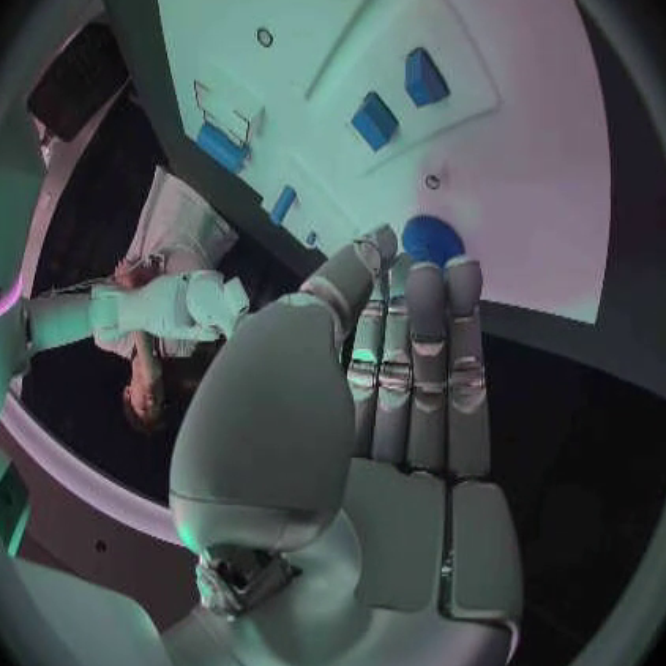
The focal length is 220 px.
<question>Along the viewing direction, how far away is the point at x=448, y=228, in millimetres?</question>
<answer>Roughly 149 millimetres.</answer>
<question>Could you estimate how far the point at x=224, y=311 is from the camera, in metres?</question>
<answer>It's 0.343 metres away.</answer>
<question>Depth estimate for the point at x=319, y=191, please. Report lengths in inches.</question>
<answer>Around 8.2 inches.</answer>
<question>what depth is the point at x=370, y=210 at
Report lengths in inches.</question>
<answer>I'd estimate 7.7 inches.</answer>
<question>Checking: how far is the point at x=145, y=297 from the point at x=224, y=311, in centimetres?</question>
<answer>Around 18.7 centimetres.</answer>
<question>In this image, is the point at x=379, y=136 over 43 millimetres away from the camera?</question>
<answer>yep</answer>
